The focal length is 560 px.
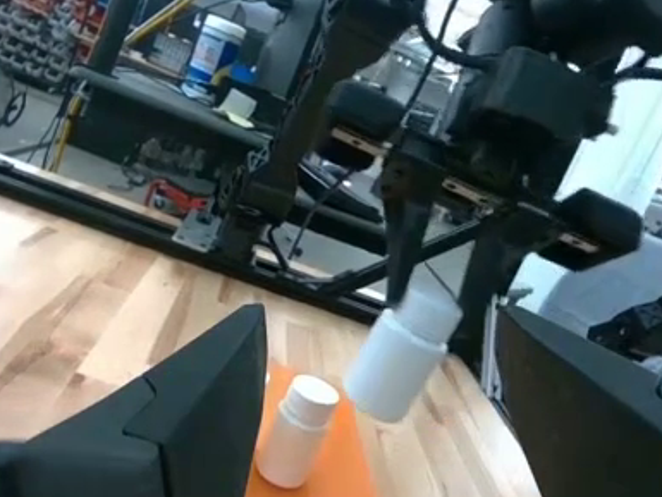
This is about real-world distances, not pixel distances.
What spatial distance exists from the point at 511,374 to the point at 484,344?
72.4cm

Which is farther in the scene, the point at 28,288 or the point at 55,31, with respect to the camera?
the point at 55,31

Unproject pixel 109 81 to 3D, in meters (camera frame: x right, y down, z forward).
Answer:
(-0.422, -0.317, 1.047)

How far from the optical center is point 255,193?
0.73 m

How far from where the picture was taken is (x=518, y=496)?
1.709 ft

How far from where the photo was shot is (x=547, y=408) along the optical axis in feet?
0.28

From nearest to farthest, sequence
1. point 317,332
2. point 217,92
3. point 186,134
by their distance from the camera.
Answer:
point 317,332, point 186,134, point 217,92

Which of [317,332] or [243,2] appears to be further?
[243,2]

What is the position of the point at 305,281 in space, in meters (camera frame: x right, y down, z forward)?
(-0.036, 0.045, 0.776)

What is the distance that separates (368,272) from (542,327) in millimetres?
705

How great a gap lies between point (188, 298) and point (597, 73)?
484 mm

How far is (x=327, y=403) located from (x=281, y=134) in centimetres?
39.1

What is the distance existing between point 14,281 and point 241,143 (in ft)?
1.95

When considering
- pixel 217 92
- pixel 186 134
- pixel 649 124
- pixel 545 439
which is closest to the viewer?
pixel 545 439

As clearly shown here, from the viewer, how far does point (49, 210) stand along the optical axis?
0.70m

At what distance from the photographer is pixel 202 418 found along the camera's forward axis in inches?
2.73

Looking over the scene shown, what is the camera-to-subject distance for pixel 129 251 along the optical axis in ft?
2.26

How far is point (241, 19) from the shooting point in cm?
141.8

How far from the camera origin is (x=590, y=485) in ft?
0.25

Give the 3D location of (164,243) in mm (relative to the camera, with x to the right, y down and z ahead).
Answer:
(-219, -7, 732)

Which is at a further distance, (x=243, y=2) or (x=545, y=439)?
(x=243, y=2)

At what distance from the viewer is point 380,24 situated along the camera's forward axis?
0.60 metres

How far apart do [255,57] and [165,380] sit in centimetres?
144.2
